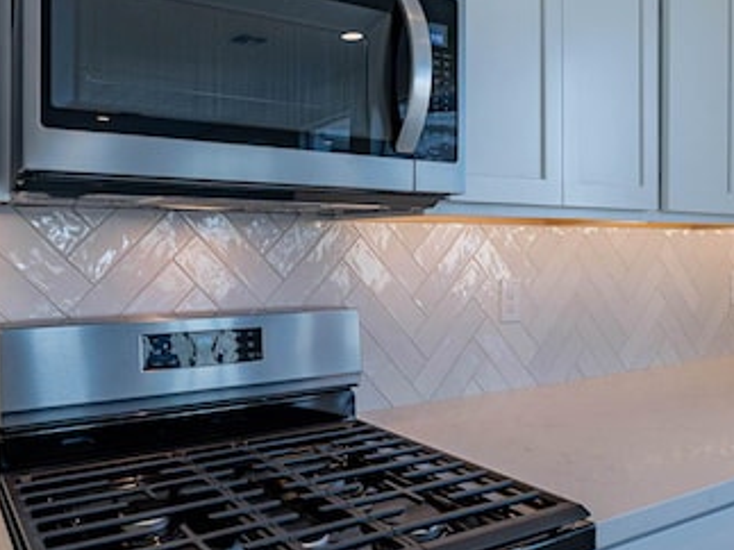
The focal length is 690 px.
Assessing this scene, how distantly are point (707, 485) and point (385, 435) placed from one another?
534mm

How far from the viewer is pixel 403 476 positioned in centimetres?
118

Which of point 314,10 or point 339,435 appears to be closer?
point 314,10

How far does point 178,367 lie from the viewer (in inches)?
47.6

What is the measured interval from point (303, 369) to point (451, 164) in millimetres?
490

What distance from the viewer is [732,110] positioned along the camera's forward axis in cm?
200

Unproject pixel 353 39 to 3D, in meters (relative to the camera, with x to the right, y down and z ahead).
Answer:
(-0.03, -0.38, 1.10)

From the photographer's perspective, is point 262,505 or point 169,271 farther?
point 169,271

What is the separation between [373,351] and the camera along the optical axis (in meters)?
1.60

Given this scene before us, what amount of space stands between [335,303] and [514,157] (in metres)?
0.48

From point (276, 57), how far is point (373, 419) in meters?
0.85

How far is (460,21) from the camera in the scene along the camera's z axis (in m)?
1.23

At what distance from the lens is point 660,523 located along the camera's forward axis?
46.6 inches

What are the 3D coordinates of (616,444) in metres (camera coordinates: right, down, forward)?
(0.47, 0.33, 1.48)

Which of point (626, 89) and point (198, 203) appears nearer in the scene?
point (198, 203)

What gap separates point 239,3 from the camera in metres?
0.97

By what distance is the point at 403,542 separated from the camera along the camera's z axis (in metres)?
0.92

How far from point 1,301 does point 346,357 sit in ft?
2.26

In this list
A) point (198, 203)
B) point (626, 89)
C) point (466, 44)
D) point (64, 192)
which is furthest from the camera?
point (626, 89)

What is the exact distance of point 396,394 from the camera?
5.40 feet

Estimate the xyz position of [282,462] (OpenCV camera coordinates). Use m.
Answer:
(-0.15, 0.32, 1.20)

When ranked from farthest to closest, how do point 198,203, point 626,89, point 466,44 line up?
1. point 626,89
2. point 466,44
3. point 198,203

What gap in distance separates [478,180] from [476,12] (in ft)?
1.07
